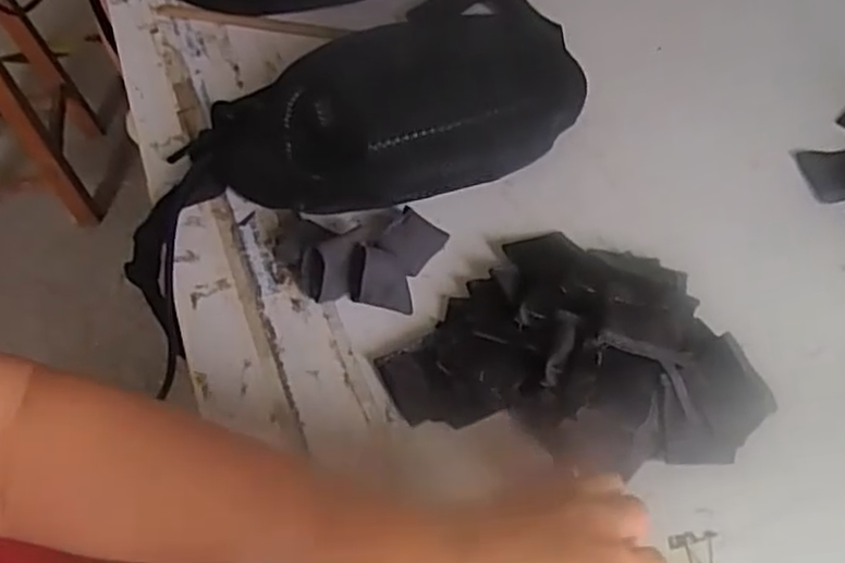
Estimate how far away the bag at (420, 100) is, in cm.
53.9
